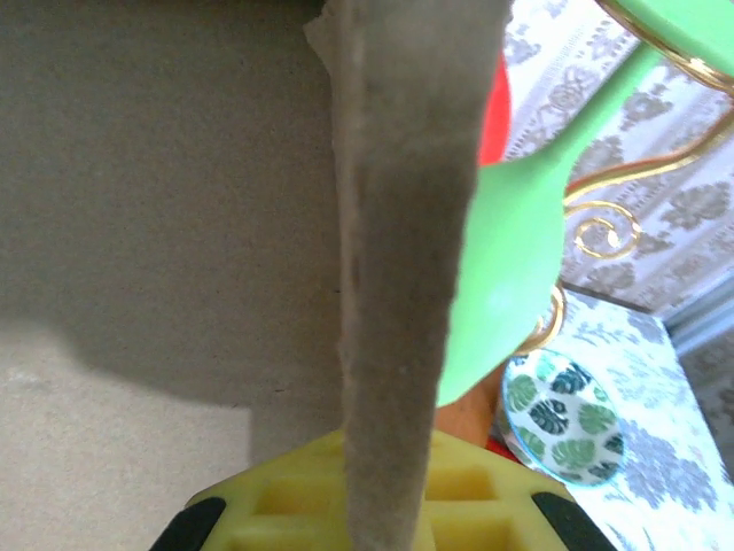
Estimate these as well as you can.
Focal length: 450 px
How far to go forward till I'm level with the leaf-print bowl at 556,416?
About 0.262 metres.

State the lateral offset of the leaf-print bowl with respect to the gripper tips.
Around 0.182 metres right.

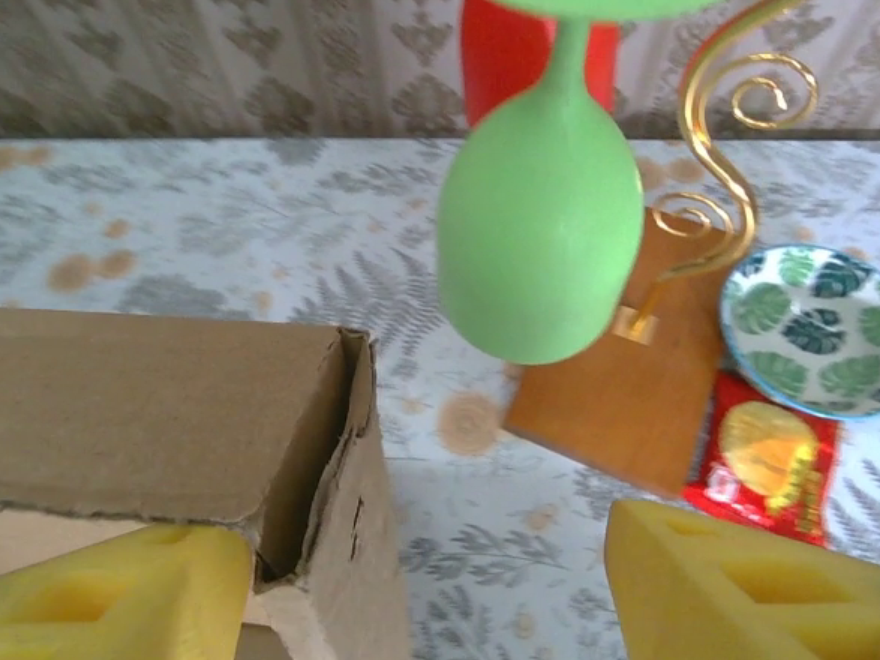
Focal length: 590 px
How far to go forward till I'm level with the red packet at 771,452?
About 0.224 metres.

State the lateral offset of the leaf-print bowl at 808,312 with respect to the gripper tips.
Around 0.279 metres right.

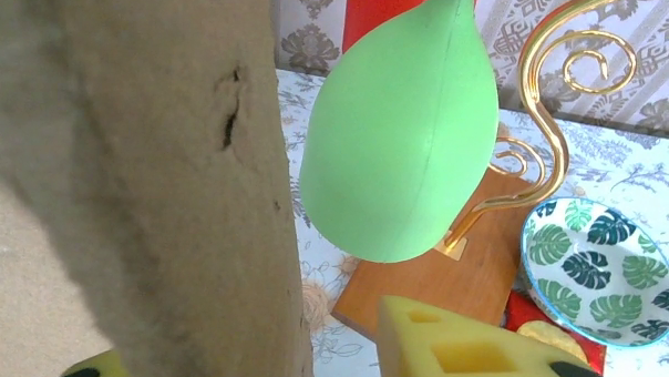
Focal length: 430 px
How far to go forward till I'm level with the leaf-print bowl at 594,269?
About 0.231 metres.

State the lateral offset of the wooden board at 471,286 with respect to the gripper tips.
Around 0.128 metres right.

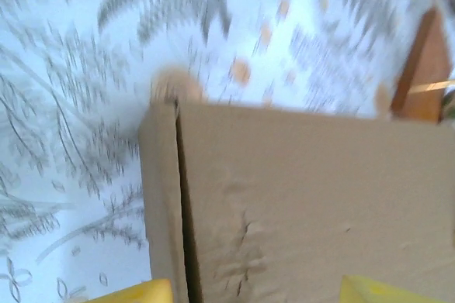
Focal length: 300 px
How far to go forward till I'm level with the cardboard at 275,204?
About 0.064 metres.

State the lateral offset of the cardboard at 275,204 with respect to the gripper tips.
Around 0.010 metres right.

